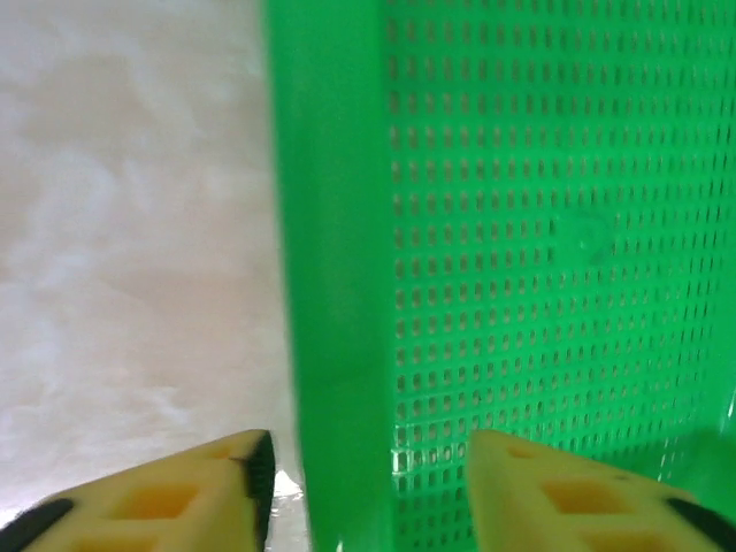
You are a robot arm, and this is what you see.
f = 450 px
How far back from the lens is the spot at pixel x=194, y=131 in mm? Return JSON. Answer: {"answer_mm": 146}
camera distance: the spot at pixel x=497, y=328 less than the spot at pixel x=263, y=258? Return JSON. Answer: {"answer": false}
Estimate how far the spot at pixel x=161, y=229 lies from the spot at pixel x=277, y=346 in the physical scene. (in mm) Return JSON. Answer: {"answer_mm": 58}
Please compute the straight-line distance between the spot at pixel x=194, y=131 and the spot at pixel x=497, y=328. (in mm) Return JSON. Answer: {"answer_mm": 138}
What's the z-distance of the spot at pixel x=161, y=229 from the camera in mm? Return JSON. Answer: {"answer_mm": 149}
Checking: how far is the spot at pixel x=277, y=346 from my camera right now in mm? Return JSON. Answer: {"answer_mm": 169}
